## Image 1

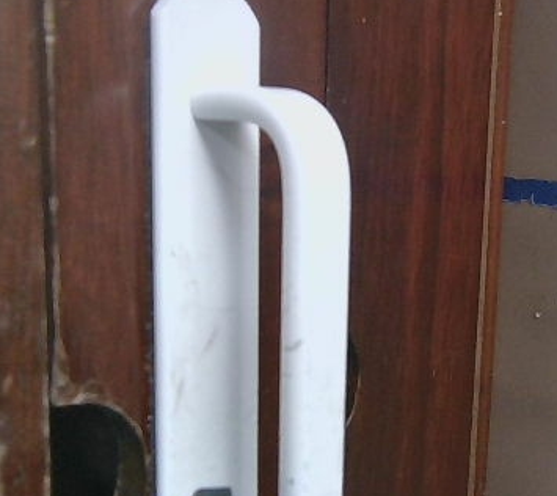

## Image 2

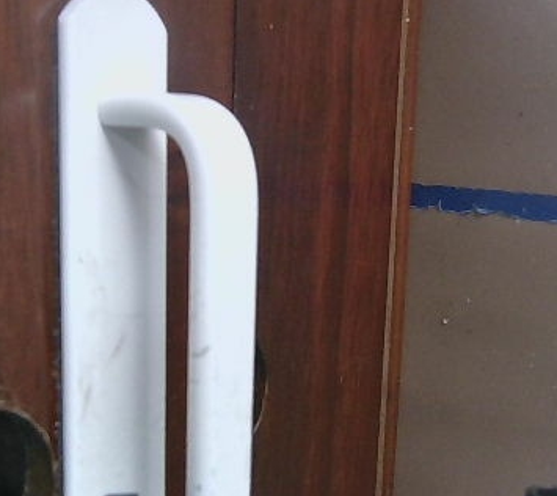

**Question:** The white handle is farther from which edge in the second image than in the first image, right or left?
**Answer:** right

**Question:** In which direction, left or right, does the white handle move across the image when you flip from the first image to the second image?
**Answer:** left

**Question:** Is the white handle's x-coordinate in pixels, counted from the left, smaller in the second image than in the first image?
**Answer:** yes

